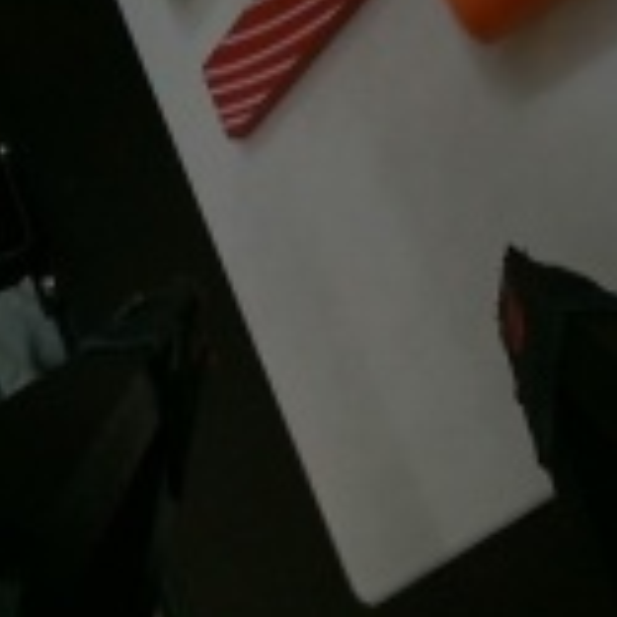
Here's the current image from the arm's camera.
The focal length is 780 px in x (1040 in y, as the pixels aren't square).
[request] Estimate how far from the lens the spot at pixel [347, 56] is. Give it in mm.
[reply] Approximately 276 mm.
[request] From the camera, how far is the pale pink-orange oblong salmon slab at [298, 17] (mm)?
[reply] 273 mm, roughly.
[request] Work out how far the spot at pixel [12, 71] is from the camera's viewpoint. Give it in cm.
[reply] The camera is 39.5 cm from the spot at pixel [12, 71].
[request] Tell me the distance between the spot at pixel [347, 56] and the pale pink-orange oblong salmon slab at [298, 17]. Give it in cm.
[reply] Approximately 2.1 cm.
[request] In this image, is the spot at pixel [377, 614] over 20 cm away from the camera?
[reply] yep
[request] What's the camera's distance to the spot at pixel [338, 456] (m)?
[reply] Approximately 0.296 m.
